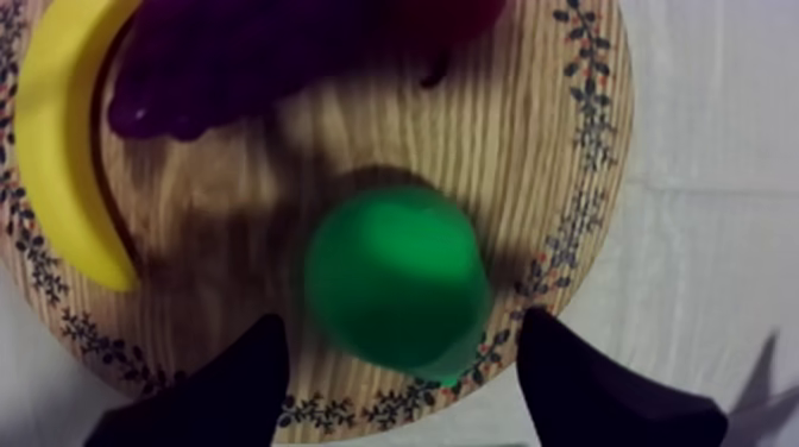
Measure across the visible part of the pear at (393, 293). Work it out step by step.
True size ≈ 6.3 cm
Opposite edges: (371, 362), (429, 187)
Size in the image = sqrt((429 - 371)^2 + (362 - 187)^2) = 184 px
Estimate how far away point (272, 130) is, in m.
0.189
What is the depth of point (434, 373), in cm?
16.4
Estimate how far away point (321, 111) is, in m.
0.189
